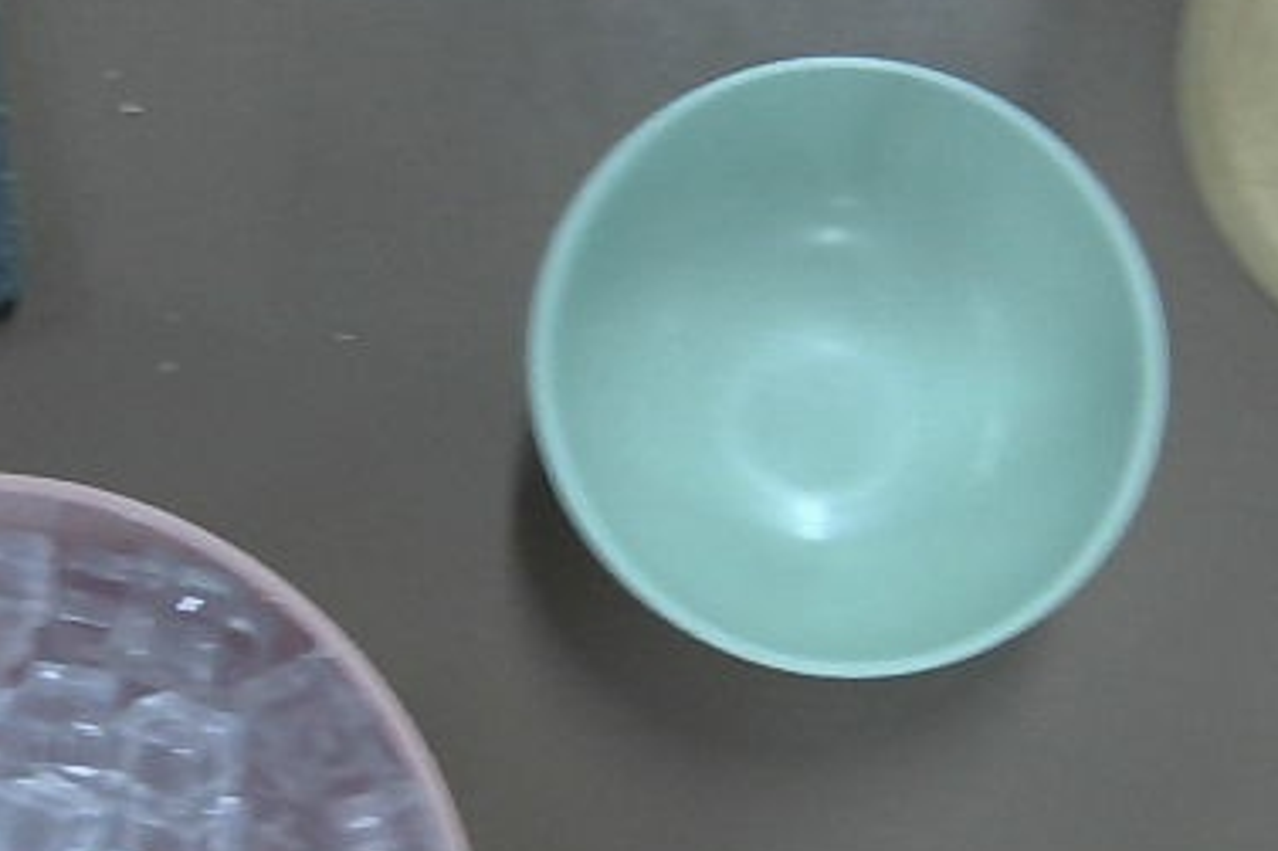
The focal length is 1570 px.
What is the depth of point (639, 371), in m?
0.347
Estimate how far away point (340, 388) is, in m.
0.375
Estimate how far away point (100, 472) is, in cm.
37.8
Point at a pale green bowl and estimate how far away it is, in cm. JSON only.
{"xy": [845, 333], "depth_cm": 35.4}
